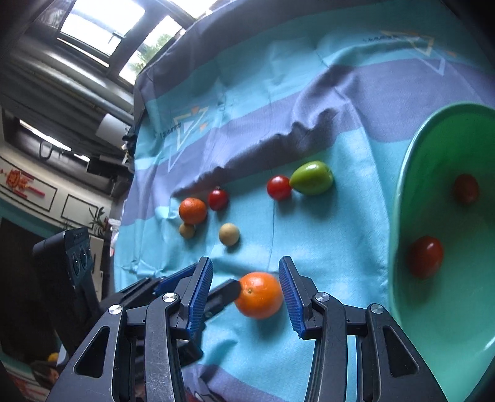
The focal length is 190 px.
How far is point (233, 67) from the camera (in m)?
0.366
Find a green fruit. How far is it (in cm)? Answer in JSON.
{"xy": [312, 179], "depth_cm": 17.0}
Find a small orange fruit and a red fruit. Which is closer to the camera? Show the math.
Small orange fruit: pixel (193, 211), depth ≈ 26.3 cm
Red fruit: pixel (279, 189), depth ≈ 20.1 cm
Depths: 20.1 < 26.3
Closer: red fruit
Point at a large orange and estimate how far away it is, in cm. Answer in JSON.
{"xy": [260, 299], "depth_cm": 14.6}
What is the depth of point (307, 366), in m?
0.112
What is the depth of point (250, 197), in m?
0.246
